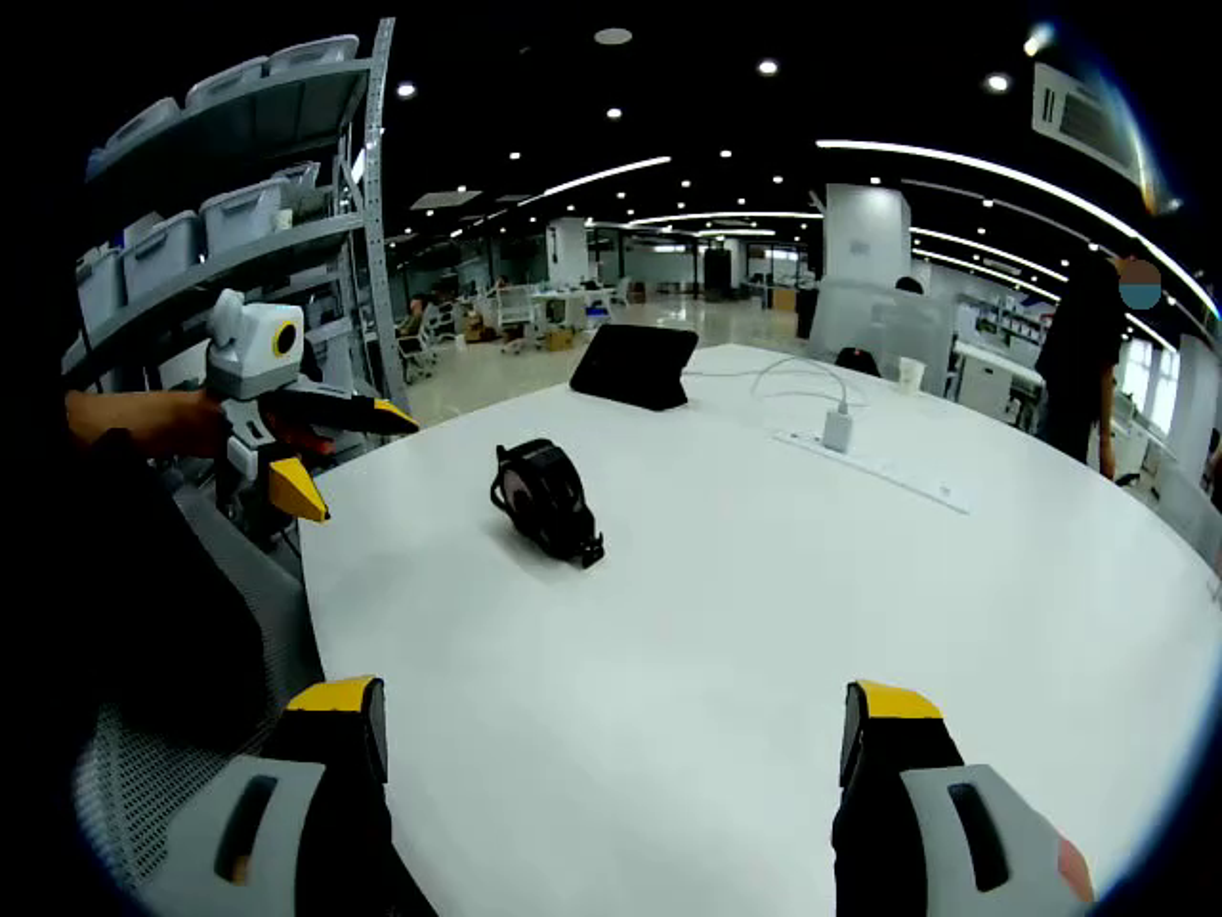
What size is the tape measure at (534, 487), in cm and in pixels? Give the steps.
True span ≈ 10.3 cm
Edge pixels: (519, 444), (562, 561)
Span in pixels = √((562 - 519)² + (561 - 444)²) = 125 px
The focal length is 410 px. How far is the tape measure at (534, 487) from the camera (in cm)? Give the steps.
Depth = focal length × true span / span in pixels = 410 × 10.3 / 125 = 33.8 cm
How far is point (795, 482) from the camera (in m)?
0.42
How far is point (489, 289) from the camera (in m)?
5.05
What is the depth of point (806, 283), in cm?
469.8
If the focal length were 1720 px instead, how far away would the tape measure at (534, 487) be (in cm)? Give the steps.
Depth = focal length × true span / span in pixels = 1720 × 10.3 / 125 = 141.7 cm
